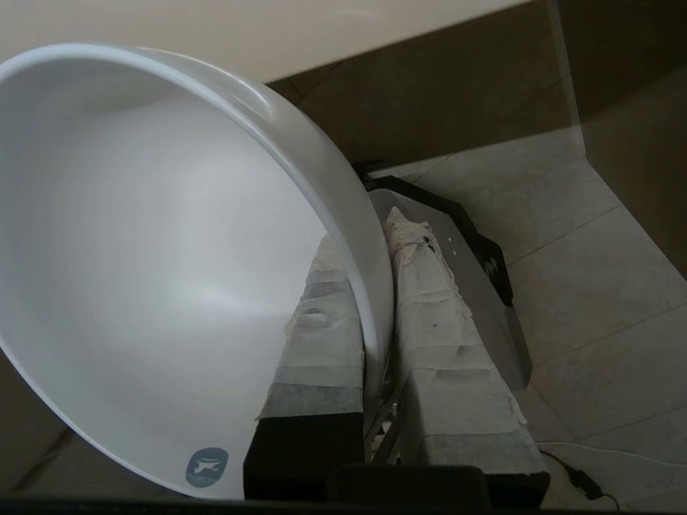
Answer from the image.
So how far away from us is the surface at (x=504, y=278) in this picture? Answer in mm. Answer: 1046
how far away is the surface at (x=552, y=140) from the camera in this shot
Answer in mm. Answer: 1077
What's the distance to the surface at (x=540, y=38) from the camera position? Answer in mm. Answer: 979
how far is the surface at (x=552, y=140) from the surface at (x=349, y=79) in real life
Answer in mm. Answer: 495
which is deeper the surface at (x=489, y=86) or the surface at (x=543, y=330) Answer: surface at (x=543, y=330)
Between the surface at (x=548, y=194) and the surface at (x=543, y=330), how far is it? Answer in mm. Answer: 418
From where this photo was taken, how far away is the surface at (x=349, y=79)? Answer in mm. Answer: 1090
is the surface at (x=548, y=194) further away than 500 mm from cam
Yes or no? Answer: Yes.
